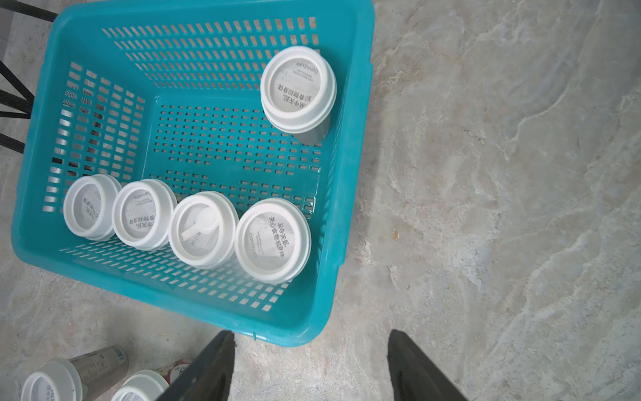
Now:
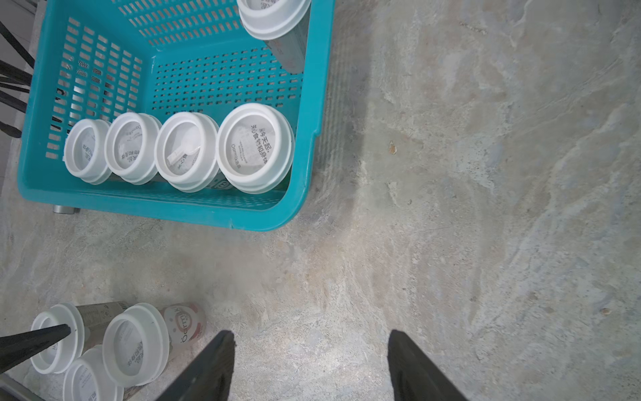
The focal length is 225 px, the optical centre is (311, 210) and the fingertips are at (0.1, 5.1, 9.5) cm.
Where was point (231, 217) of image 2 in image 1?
[254, 327]
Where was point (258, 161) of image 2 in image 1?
[275, 253]
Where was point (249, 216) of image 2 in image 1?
[274, 330]
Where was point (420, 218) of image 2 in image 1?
[416, 303]
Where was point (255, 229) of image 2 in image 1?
[278, 343]
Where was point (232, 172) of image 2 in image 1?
[249, 265]
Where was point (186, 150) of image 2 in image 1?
[201, 228]
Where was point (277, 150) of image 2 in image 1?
[296, 253]
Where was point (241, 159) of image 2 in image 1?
[258, 250]
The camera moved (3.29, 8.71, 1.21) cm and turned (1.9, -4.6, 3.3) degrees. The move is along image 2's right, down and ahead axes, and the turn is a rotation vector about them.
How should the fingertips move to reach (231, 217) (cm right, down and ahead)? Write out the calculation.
In image 1: (254, 327)
Lens distortion: small
With the camera's turn undone = (254, 327) rotated by (-1.9, 4.6, -3.3) degrees = (279, 337)
Shift in y = 337 − 217 = 120 px
Pixels from centre = 337 − 210 = 127 px
Depth = (focal length × move down − pixels from centre × move ahead) / shift = (225 × 8.71 − 127 × 1.21) / 120 = (1959.75 − 153.67) / 120 = 1806.08 / 120 = 15.1 cm
Right of the camera = (x − centre x) × depth / focal length = (231 − 311) × 15.1 / 225 = -5.4 cm
Down from the camera = (y − centre y) × depth / focal length = (217 − 210) × 15.1 / 225 = 0.5 cm
From the fingertips = (right, down, depth) − fingertips = (-5.4, 0.5, 15.1) − (0.1, 5.1, 9.5) = (-5.5, -4.6, 5.6) cm
Would the fingertips close on that exact spot? no
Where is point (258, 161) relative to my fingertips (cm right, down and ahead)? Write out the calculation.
In image 1: (275, 253)
Lens distortion: small
With the camera's turn undone = (275, 253) rotated by (-1.9, 4.6, -3.3) degrees = (296, 262)
Shift in y = 262 − 161 = 101 px
Pixels from centre = 262 − 210 = 52 px
Depth = (focal length × move down − pixels from centre × move ahead) / shift = (225 × 8.71 − 52 × 1.21) / 101 = (1959.75 − 62.92) / 101 = 1896.83 / 101 = 18.8 cm
Right of the camera ≈ -4.4 cm
Down from the camera ≈ -3.8 cm
From the fingertips = (right, down, depth) − fingertips = (-4.4, -3.8, 18.8) − (0.1, 5.1, 9.5) = (-4.5, -8.9, 9.3) cm
Would the fingertips close on that exact spot? no
